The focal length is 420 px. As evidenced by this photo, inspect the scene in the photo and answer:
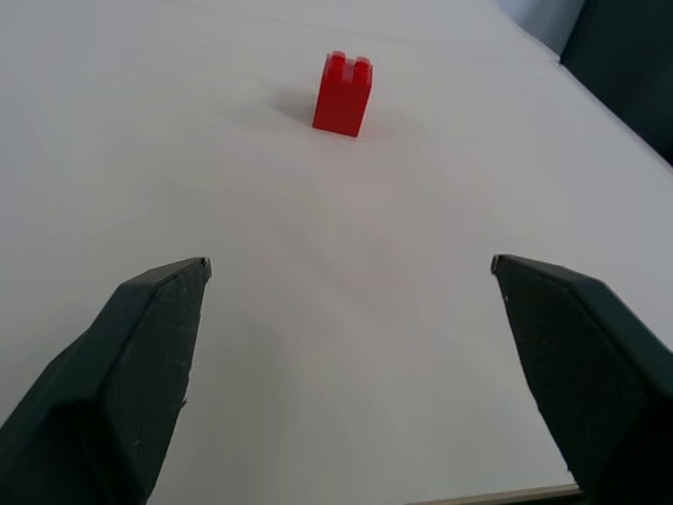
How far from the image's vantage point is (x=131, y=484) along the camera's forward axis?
0.204 ft

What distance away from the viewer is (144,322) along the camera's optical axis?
0.218 feet

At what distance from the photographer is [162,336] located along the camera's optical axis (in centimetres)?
7.3

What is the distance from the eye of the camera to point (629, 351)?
60 mm

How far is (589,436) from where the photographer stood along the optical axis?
0.066 m

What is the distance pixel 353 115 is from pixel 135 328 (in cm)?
22.4

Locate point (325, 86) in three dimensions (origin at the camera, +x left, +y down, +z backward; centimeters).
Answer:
(0.3, -9.8, -24.6)

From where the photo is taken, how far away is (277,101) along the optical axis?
0.284 meters

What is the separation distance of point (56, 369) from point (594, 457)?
0.274 feet

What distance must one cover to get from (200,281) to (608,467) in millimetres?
85

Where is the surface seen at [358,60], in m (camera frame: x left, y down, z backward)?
(-0.017, -0.118, -0.255)

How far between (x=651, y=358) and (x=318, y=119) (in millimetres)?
235

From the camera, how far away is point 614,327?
0.210ft

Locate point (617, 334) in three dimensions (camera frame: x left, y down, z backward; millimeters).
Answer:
(-44, 13, -63)

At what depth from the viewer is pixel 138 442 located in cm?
6.4

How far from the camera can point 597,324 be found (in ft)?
0.214
